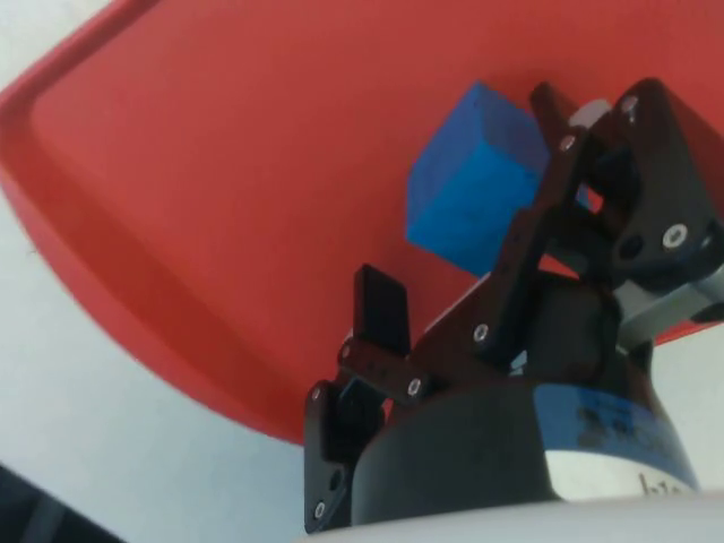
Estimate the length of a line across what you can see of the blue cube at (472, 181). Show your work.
True size ≈ 6.0 cm
Edges: (431, 251), (517, 109)
Size in pixels = sqrt((517 - 431)^2 + (251 - 109)^2) = 166 px
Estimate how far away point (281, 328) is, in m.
0.366
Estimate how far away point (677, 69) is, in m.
0.260
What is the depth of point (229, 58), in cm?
26.9
